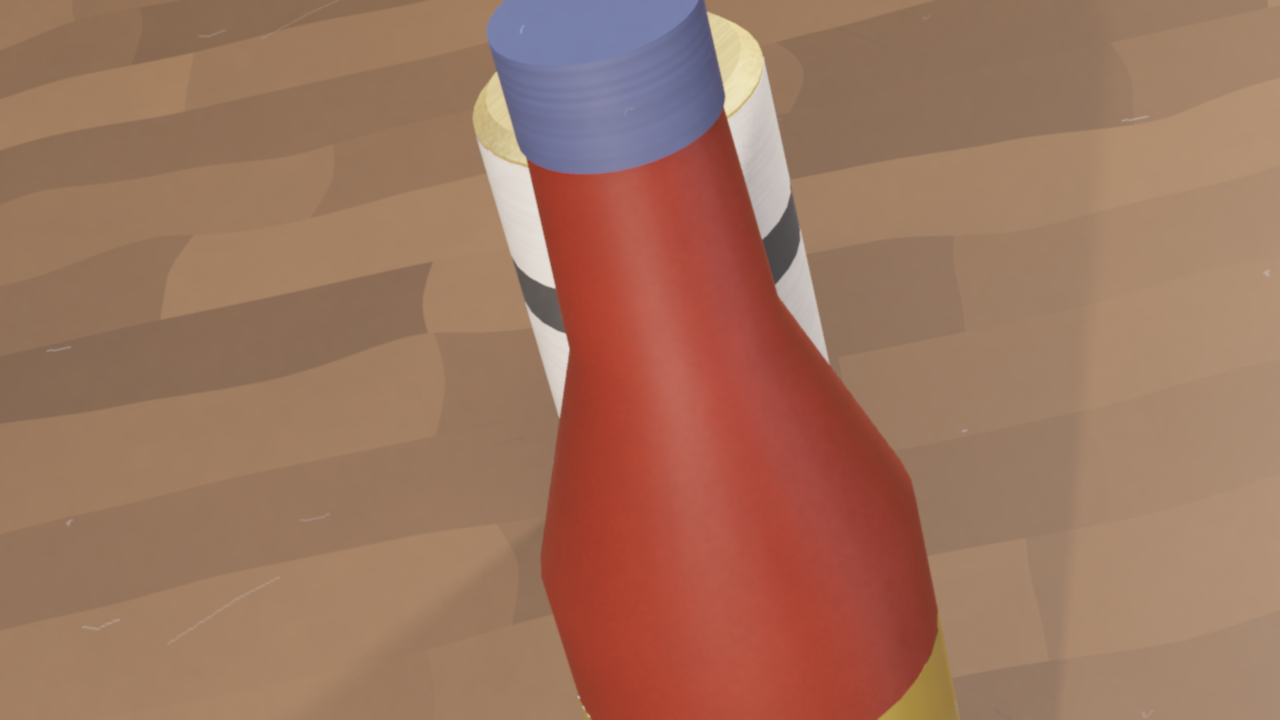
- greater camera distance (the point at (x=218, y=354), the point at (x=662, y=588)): The point at (x=218, y=354)
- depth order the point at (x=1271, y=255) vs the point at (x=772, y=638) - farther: The point at (x=1271, y=255)
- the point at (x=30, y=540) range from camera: 67.7 cm
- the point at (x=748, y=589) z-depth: 37.0 cm
